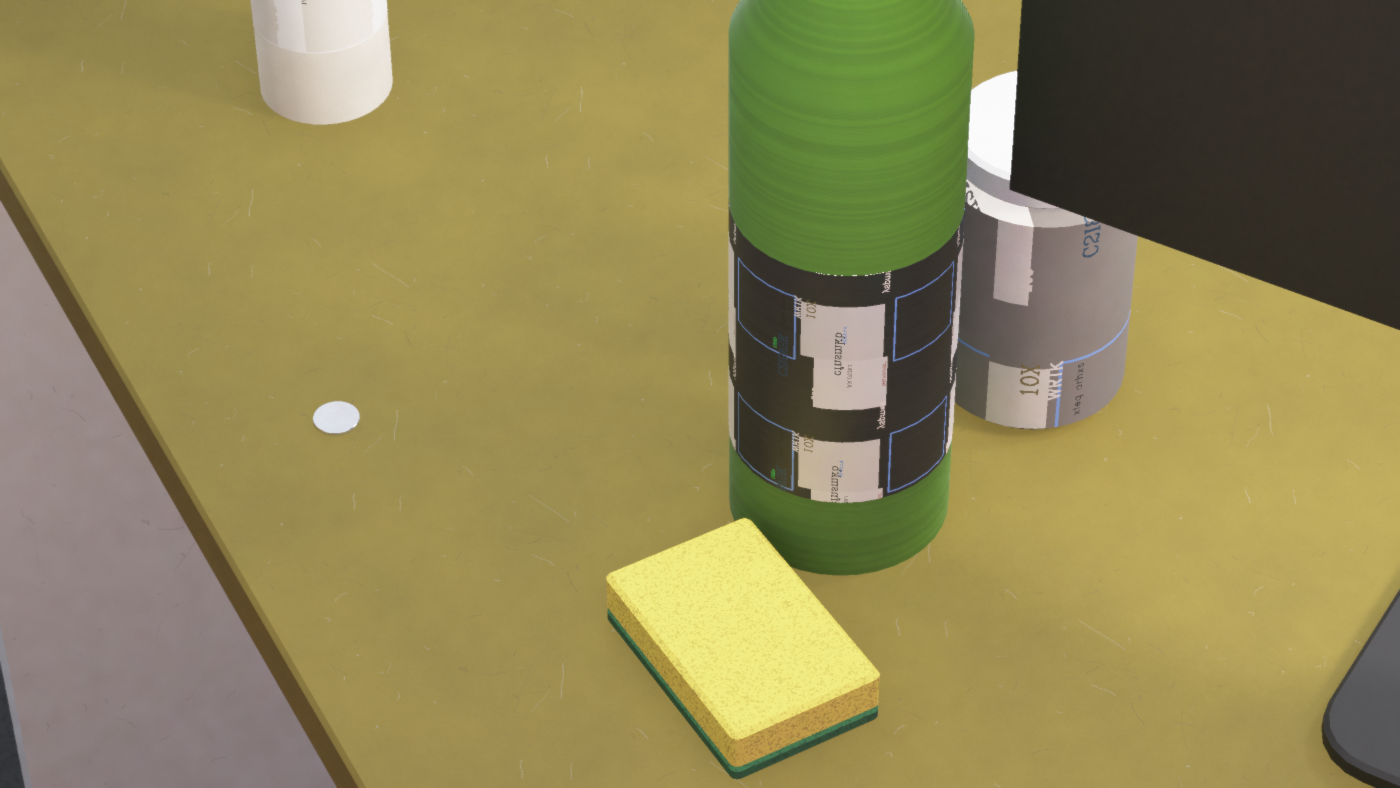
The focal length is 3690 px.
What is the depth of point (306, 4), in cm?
161.1
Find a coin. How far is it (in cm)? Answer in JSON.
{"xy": [336, 418], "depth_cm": 151.1}
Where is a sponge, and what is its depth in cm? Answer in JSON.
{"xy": [742, 648], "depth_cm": 138.3}
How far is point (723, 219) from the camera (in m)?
1.606
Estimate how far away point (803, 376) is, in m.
1.378
